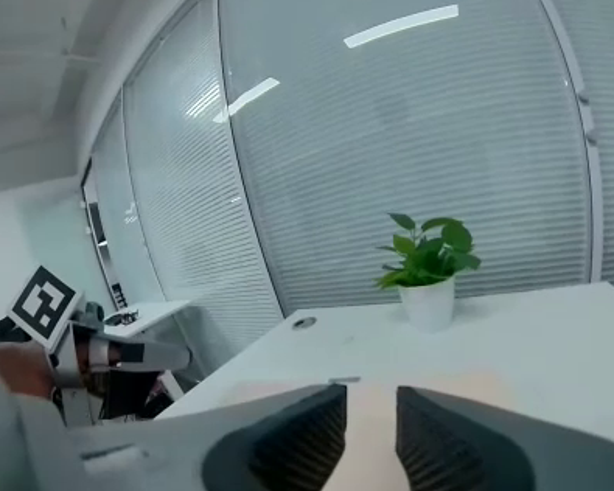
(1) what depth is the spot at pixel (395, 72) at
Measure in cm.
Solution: Approximately 54.0 centimeters.
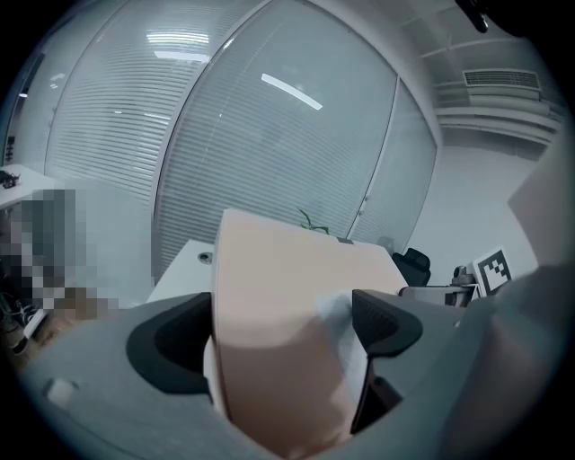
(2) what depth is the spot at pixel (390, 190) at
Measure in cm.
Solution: Approximately 87.4 centimeters.
